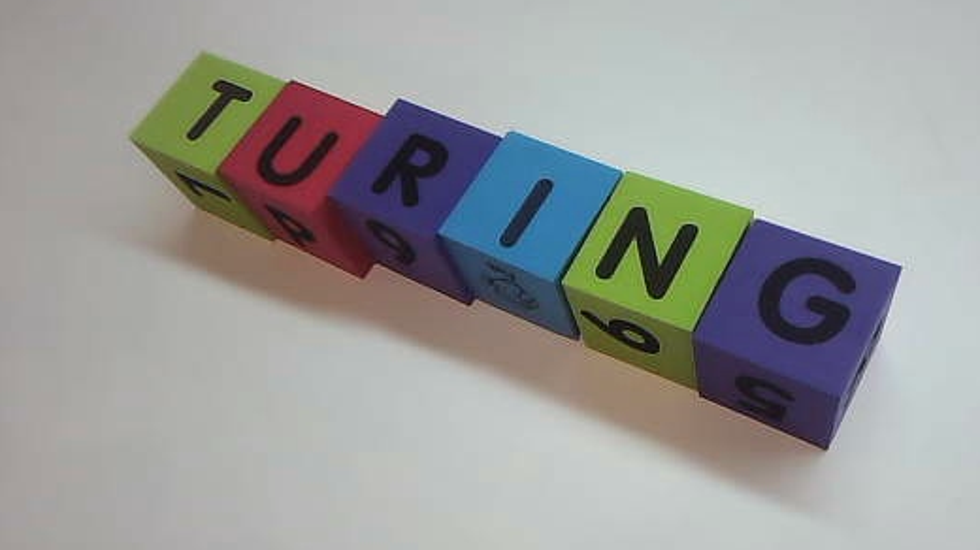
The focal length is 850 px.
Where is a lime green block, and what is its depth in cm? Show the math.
Pixel: (637, 300)
Edge pixels: (620, 359), (678, 187)
Span in pixels = √((678 − 620)² + (359 − 187)²) = 182 px
Real span ≈ 6.7 cm
Depth = focal length × real span ÷ span in pixels = 850 × 6.7 ÷ 182 = 31.3 cm
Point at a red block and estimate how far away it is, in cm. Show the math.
Pixel: (298, 145)
Edge pixels: (284, 239), (349, 104)
Span in pixels = √((349 − 284)² + (239 − 104)²) = 150 px
Real span ≈ 6.5 cm
Depth = focal length × real span ÷ span in pixels = 850 × 6.5 ÷ 150 = 36.8 cm
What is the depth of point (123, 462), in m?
0.352
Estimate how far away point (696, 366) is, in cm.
29.8
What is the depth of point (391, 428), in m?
0.338
